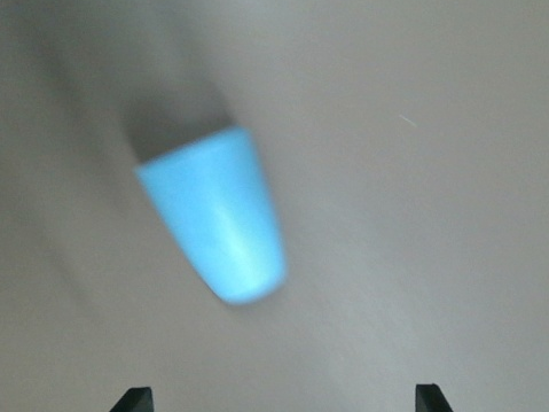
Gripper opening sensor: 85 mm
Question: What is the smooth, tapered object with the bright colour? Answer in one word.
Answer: Cup

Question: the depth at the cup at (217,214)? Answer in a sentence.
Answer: The cup at (217,214) appears at a camera distance of 11.3 in.

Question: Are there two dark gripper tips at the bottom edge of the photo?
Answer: Yes, two dark gripper tips show at the bottom edge.

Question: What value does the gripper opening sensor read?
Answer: The gripper opening sensor reads 85 mm.

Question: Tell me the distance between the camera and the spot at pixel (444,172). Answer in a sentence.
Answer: The distance between the lens and the spot at pixel (444,172) is 13.8 in.

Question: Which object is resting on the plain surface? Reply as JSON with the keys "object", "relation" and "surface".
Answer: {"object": "blue cup", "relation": "on", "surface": "grey surface"}

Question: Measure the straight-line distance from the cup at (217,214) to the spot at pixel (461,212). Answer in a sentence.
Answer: The cup at (217,214) and the spot at pixel (461,212) sit about 8.1 in from each other.

